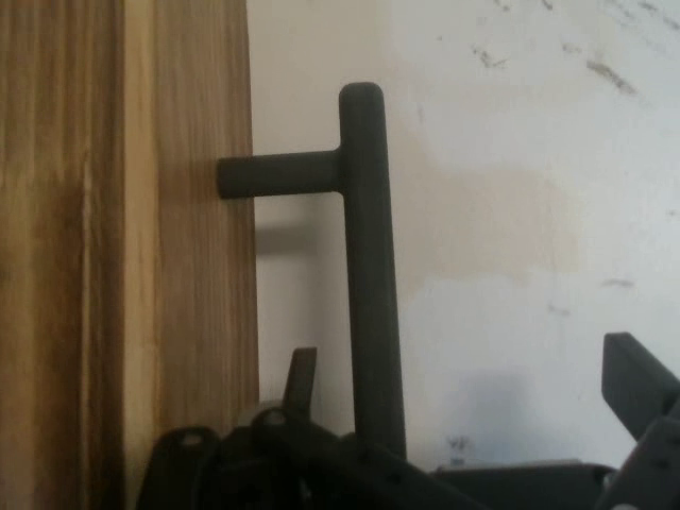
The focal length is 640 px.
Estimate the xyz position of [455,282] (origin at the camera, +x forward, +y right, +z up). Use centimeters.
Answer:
(25.7, 4.6, -1.1)

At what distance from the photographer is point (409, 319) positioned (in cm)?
25.6

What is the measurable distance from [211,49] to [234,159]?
0.124 ft

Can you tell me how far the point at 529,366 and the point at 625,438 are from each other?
0.140 ft

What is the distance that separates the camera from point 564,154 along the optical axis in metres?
0.26

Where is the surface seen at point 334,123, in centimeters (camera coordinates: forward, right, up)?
(27.1, -0.3, 5.5)

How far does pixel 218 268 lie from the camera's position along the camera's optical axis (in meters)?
0.20

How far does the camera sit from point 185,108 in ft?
0.58

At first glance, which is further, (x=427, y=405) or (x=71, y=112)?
(x=427, y=405)

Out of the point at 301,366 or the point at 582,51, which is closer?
the point at 301,366

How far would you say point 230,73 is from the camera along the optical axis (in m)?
0.24

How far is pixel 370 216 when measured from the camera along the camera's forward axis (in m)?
0.20

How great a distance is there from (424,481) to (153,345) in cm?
7.2

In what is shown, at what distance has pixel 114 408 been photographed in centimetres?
13.2

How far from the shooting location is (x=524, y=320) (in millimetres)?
252

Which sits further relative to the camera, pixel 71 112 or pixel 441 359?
pixel 441 359

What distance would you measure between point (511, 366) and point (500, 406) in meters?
0.02

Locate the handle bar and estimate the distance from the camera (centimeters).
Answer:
[369,265], 19.2 centimeters
